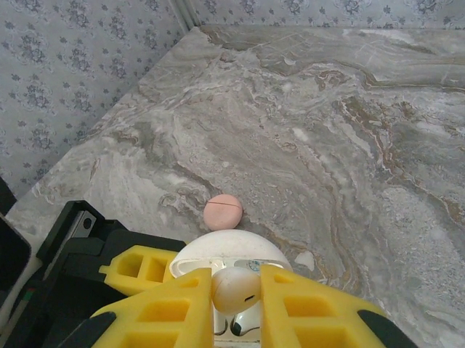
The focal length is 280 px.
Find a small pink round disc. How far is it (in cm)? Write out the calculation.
Position in the image: (223, 209)
Edges: (203, 212), (242, 212)
Size in the image = 242 - 203 = 39 px
True size ≈ 4.8 cm
Distance = focal length × true size / size in the image = 280 × 4.8 / 39 = 34.5 cm
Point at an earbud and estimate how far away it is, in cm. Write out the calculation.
Position in the image: (235, 284)
Edges: (236, 267), (236, 313)
Size in the image = 313 - 267 = 46 px
True size ≈ 1.4 cm
Distance = focal length × true size / size in the image = 280 × 1.4 / 46 = 8.5 cm
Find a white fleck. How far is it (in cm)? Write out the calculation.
Position in the image: (304, 259)
Edges: (298, 254), (314, 263)
Size in the image = √((314 - 298)² + (263 - 254)²) = 18 px
True size ≈ 1.8 cm
Distance = focal length × true size / size in the image = 280 × 1.8 / 18 = 28.0 cm
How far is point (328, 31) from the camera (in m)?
0.521
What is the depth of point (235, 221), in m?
0.337
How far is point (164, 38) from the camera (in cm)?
73.4
